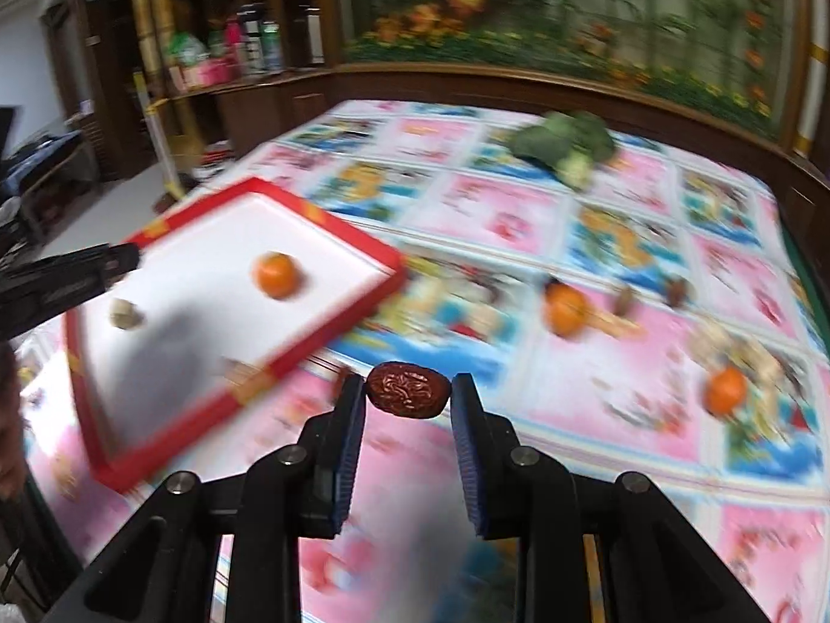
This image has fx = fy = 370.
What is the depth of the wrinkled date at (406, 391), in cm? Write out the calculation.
Physical size: about 1.8 cm
Edge pixels: (400, 416), (413, 365)
Size in the image = sqrt((413 - 400)^2 + (416 - 365)^2) = 53 px
Distance = focal length * physical size / size in the image = 370 * 1.8 / 53 = 12.6 cm
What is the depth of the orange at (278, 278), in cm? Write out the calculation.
Physical size: about 3.6 cm
Edge pixels: (265, 255), (289, 296)
Size in the image = sqrt((289 - 265)^2 + (296 - 255)^2) = 48 px
Distance = focal length * physical size / size in the image = 370 * 3.6 / 48 = 27.8 cm
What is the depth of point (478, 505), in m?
0.065
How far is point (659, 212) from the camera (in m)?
0.350
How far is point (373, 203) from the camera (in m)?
0.380
